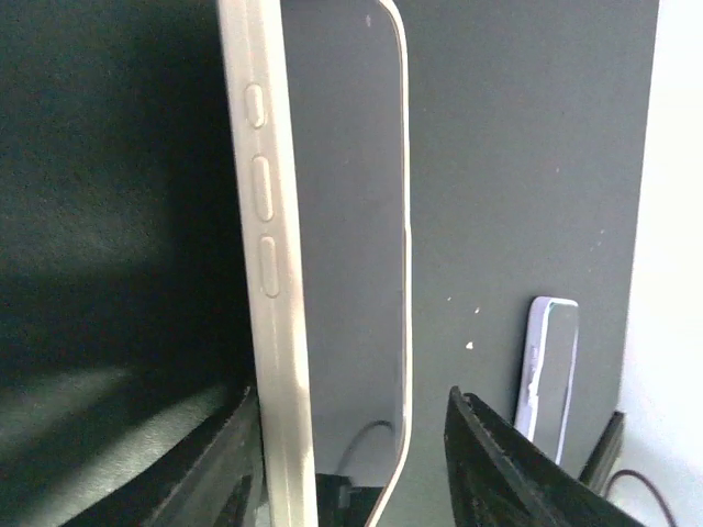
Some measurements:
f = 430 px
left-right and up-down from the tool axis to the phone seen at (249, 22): 2 cm left, 8 cm up
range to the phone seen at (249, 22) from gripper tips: 8 cm
